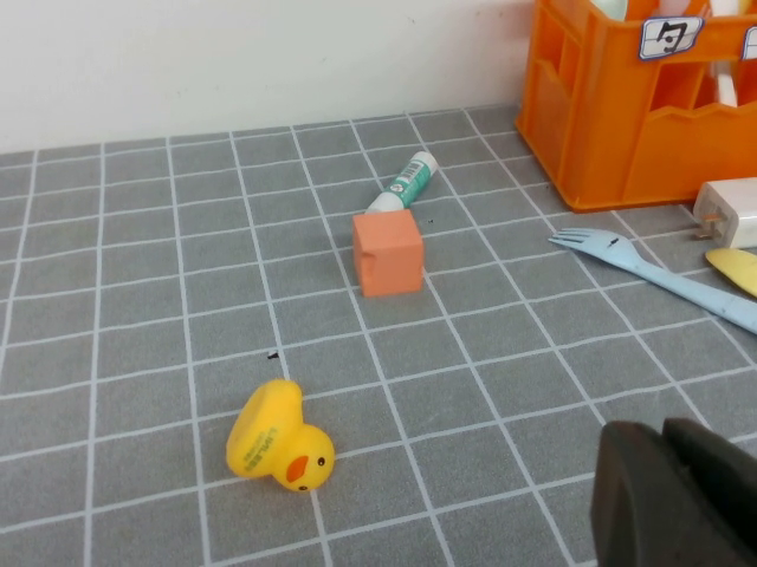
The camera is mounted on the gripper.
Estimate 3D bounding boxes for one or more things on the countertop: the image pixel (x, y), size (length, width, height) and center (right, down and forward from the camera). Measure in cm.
1. yellow plastic object: [270, 435], [4.6, 4.0, 4.1], [-4.2, 7.3, 32.6] cm

